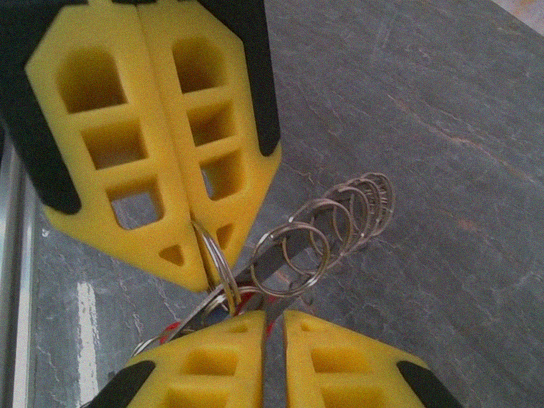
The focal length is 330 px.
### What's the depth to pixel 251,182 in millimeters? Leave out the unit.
80

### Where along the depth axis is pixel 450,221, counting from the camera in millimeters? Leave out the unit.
304

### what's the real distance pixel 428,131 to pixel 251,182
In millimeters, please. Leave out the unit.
349

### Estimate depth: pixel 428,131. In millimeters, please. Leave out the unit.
371

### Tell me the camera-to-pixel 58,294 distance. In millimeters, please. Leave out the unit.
247

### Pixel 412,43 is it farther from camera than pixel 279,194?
Yep

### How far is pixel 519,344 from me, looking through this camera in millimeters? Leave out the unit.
246

